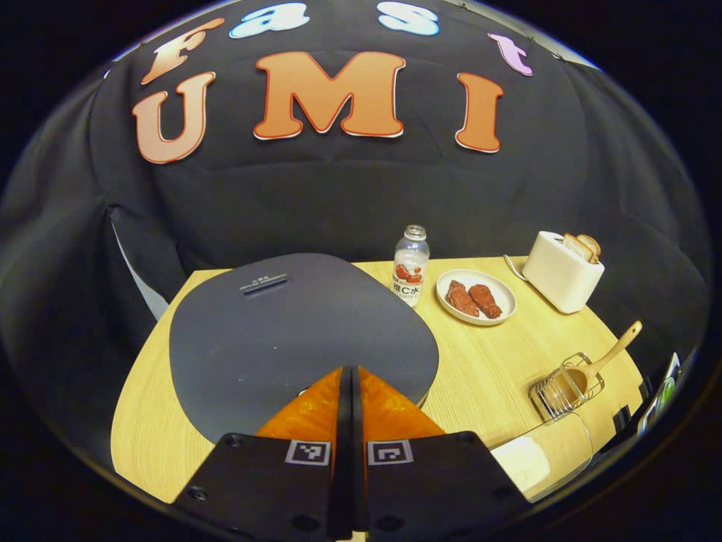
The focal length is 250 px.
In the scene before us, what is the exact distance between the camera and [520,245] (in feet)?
2.482

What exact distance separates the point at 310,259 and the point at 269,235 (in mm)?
435

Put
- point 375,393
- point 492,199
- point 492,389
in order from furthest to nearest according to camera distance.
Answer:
point 492,199 > point 492,389 > point 375,393

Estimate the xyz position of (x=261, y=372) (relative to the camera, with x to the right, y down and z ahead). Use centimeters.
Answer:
(-7.0, 8.2, 14.7)

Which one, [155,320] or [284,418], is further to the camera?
[155,320]

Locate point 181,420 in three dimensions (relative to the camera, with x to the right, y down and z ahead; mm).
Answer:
(-279, 269, 226)

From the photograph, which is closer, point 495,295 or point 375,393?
point 375,393

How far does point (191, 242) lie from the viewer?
0.657m

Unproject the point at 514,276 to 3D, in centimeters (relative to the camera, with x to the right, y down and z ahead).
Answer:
(46.2, 1.7, 62.0)

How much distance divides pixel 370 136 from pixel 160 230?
0.812 metres

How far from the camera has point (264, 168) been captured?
519 mm

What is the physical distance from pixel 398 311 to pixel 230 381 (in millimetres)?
151

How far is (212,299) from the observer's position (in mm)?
204

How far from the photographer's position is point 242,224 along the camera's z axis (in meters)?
0.614

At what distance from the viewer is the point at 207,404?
11.7cm

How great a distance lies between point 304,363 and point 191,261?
2.767ft

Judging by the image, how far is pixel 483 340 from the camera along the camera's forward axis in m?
0.406

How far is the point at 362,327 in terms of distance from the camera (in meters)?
0.189

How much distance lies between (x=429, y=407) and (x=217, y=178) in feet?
2.408

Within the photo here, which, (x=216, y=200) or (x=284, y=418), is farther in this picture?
(x=216, y=200)

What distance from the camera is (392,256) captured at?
2.391 feet

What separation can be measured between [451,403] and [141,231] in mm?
1073

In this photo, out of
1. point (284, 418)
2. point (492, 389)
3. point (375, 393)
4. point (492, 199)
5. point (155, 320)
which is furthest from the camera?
point (155, 320)
